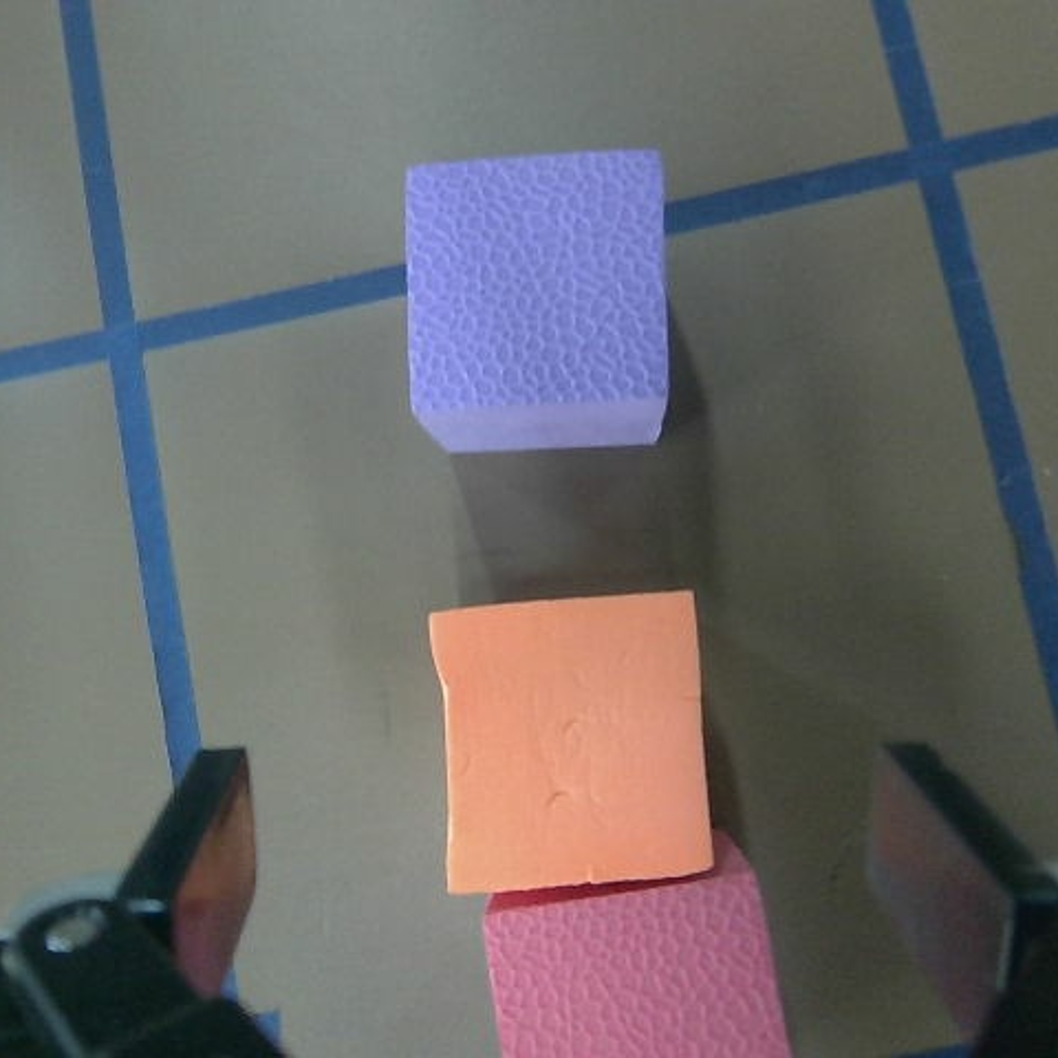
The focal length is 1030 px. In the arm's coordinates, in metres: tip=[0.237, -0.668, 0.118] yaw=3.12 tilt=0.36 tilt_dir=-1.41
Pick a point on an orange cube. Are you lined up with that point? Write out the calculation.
Orange cube: pixel (571, 695)
Going straight down, the gripper lands at: (567, 747)
Gap right in the image: about 0.002 m
Gap up in the image: about 0.012 m
Image right, in the arm's axes = (cos(yaw), sin(yaw)) = (cos(3.12), sin(3.12)) = (-1.000, 0.022)
Image up, in the arm's axes = (-sin(yaw), cos(yaw)) = (-0.022, -1.000)
Move = gap right * image right + gap up * image up = 0.002 * (-1.000, 0.022) + 0.012 * (-0.022, -1.000) = (-0.002, -0.012) m
Goal = tip + move = (0.237, -0.668) + (-0.002, -0.012) = (0.235, -0.680) m
Length of the move = sqrt((-0.002)^2 + (-0.012)^2) = 0.012 m
Lined up (within 0.02 m)? 0.012 < 0.02, so yes
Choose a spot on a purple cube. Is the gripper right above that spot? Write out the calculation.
Purple cube: pixel (538, 298)
Going straight down, the gripper lands at: (567, 747)
Gap right in the image: about -0.004 m
Gap up in the image: about 0.101 m
Image right, in the arm's axes = (cos(yaw), sin(yaw)) = (cos(3.12), sin(3.12)) = (-1.000, 0.022)
Image up, in the arm's axes = (-sin(yaw), cos(yaw)) = (-0.022, -1.000)
Move = gap right * image right + gap up * image up = -0.004 * (-1.000, 0.022) + 0.101 * (-0.022, -1.000) = (0.002, -0.101) m
Goal = tip + move = (0.237, -0.668) + (0.002, -0.101) = (0.239, -0.769) m
Length of the move = sqrt(0.002^2 + (-0.101)^2) = 0.101 m
Lined up (within 0.02 m)? 0.101 >= 0.02, so no
